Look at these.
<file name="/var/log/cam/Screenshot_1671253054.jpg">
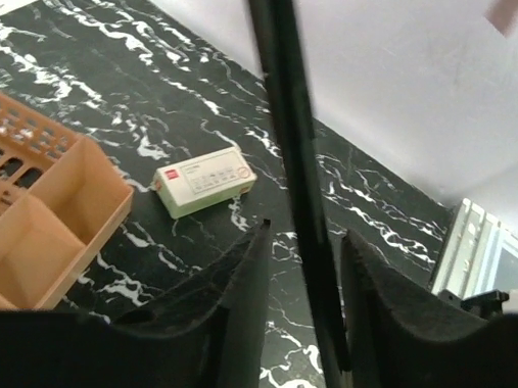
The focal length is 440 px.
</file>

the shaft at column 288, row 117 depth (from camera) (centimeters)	9.6
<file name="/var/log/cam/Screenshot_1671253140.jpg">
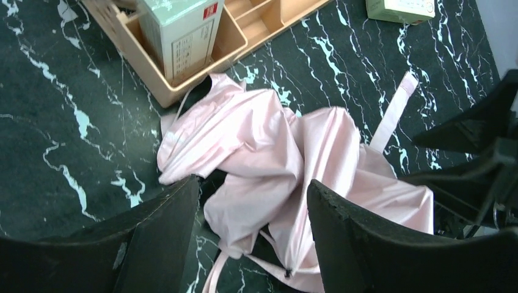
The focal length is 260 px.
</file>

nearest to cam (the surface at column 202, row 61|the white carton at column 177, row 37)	white carton at column 177, row 37
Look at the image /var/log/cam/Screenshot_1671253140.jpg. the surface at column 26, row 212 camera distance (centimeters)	24.3
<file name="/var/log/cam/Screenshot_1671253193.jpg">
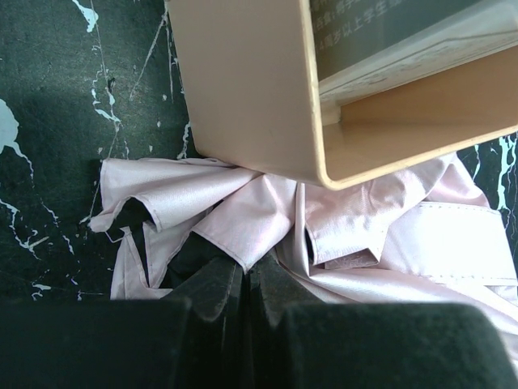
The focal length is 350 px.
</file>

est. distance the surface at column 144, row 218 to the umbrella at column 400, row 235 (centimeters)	10.0
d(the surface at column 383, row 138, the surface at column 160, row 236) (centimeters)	8.9
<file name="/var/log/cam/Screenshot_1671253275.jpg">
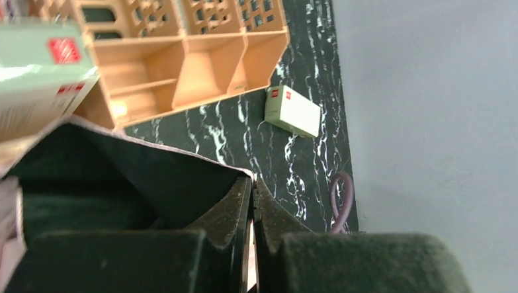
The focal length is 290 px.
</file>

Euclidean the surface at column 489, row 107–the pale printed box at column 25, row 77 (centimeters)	66.2
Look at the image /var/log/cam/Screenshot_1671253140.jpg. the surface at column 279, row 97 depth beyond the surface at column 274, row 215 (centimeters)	12.4
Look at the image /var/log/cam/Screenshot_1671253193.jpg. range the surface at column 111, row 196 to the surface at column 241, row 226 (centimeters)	5.1
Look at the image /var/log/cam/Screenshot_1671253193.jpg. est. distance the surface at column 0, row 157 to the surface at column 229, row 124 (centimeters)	8.3
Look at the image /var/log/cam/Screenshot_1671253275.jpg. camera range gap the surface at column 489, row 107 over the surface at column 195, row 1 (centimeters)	17.8
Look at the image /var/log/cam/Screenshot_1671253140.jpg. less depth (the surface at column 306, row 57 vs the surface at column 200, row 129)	surface at column 200, row 129
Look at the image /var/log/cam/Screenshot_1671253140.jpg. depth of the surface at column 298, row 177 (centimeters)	21.2
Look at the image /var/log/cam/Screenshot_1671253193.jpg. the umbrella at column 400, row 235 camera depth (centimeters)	13.9
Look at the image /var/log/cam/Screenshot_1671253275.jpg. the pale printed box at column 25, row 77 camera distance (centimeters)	13.3
